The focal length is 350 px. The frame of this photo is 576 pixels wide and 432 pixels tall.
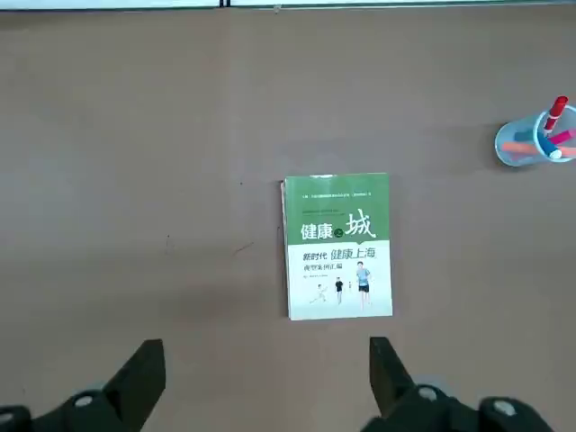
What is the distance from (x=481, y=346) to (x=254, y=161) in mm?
540

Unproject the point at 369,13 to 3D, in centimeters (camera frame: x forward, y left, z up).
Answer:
(61.6, -14.3, 36.4)

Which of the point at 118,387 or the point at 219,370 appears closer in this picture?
the point at 118,387

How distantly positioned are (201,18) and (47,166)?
367 millimetres

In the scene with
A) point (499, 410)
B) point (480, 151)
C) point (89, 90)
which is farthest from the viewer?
point (480, 151)

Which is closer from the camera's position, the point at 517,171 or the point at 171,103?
the point at 171,103

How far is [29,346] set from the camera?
0.597 m

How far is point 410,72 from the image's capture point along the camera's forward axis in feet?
2.046

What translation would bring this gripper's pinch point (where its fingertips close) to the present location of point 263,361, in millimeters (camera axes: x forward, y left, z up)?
(466, 38, -203)

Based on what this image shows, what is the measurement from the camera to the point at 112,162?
597mm

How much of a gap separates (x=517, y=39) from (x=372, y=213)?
428mm

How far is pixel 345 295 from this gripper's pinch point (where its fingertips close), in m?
0.443

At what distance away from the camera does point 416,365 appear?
25.12 inches

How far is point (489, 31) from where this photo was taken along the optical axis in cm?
62.9

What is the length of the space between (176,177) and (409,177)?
412 millimetres

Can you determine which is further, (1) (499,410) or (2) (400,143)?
(2) (400,143)

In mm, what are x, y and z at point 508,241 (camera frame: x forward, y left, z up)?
(644, -407, -45)

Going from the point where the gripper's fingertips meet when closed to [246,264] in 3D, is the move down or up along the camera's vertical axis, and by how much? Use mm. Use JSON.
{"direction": "down", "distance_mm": 27}

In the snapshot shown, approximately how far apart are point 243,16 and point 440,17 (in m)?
0.353

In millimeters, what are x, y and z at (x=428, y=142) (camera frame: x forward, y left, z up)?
(629, -253, 136)

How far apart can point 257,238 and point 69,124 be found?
37.5 cm

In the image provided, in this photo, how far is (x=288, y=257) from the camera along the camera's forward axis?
1.887 ft

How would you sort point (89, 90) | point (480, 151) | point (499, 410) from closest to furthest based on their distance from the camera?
point (499, 410)
point (89, 90)
point (480, 151)

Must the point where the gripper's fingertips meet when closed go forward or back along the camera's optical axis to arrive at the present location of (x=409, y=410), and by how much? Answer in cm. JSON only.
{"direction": "back", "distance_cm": 6.6}

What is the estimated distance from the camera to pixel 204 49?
0.601 meters

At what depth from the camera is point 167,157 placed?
60.3 cm

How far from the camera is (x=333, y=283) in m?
0.579
